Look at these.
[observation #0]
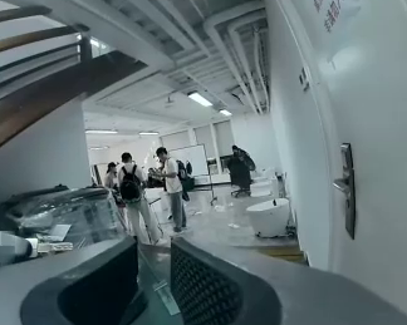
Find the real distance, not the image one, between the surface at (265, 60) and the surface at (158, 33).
About 1.59m.
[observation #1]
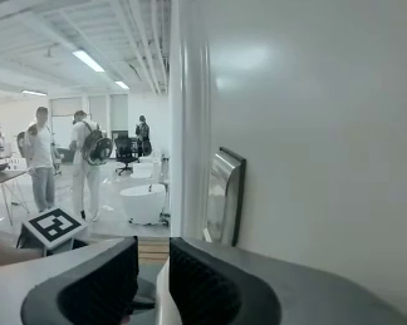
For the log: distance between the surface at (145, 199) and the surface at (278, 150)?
I get 2.64m.
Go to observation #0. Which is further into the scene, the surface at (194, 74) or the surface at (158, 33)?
The surface at (194, 74), by depth.
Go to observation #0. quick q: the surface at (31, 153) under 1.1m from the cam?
No.
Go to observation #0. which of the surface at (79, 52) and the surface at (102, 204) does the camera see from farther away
It would be the surface at (79, 52).
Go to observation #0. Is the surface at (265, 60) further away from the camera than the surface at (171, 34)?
Yes.
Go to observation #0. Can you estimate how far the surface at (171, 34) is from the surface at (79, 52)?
Just about 2.29m.
